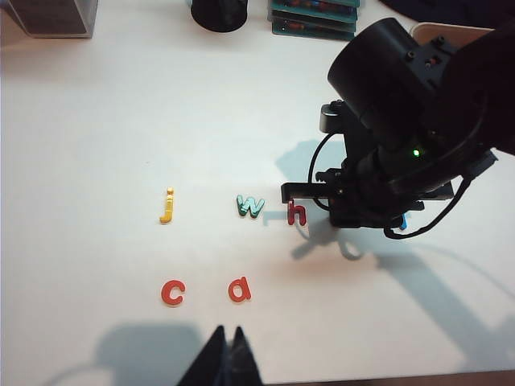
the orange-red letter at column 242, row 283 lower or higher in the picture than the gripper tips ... higher
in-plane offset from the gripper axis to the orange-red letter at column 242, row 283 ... left: 0.016 m, down: 0.188 m
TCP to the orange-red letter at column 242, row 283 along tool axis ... 0.224 m
